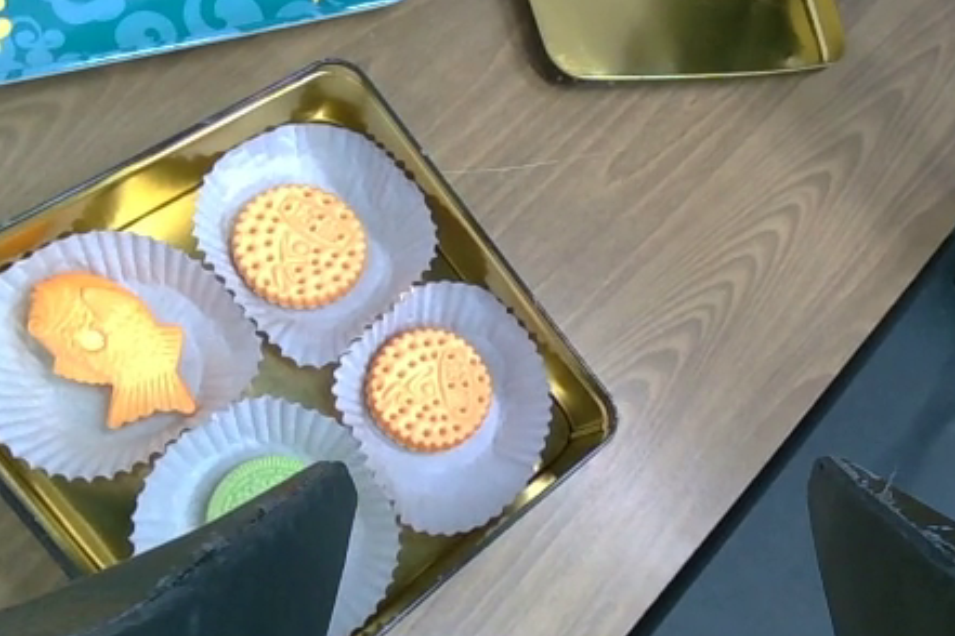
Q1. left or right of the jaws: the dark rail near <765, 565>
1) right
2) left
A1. 1)

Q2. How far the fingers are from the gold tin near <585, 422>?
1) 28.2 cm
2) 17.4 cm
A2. 2)

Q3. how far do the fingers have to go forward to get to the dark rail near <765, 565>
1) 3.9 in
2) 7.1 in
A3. 1)

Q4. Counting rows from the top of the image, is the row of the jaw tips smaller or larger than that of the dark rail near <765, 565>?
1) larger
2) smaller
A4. 2)

